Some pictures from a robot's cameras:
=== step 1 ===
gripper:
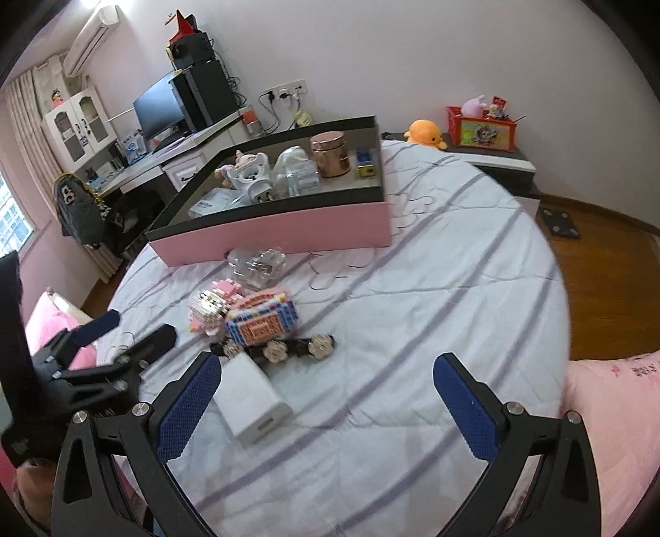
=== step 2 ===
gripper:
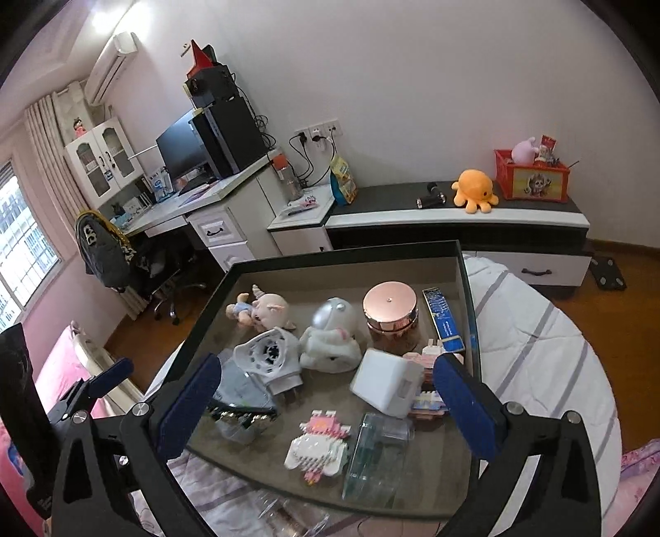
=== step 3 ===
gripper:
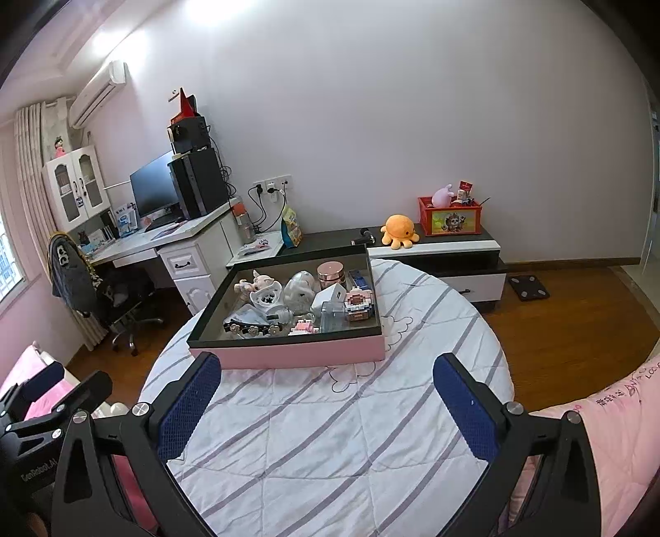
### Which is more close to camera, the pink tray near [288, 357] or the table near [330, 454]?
table

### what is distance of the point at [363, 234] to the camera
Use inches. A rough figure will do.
55

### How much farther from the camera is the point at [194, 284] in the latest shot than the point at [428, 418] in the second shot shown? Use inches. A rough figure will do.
44

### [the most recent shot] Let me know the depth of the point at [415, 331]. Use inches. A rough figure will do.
14

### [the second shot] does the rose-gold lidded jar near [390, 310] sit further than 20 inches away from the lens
No

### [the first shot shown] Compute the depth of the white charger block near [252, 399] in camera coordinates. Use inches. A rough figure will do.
5

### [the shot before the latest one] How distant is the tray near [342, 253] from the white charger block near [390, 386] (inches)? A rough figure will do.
6

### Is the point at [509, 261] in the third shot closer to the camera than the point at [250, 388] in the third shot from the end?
No

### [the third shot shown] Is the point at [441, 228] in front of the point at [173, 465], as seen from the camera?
No

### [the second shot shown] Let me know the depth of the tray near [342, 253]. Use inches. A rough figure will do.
11

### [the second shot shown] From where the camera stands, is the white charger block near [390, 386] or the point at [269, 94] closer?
white charger block near [390, 386]

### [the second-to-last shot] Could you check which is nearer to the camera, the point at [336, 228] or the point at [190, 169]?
point at [336, 228]

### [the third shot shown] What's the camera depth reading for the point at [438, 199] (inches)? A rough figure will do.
47

